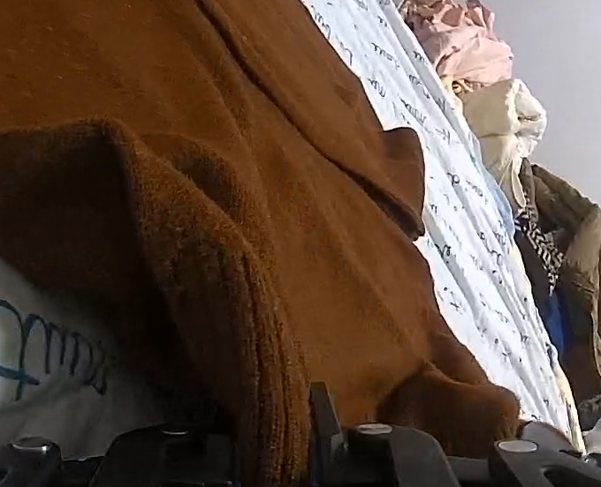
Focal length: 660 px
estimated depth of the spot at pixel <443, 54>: 132.9 cm
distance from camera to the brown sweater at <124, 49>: 21.2 cm
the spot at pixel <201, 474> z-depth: 9.5 cm
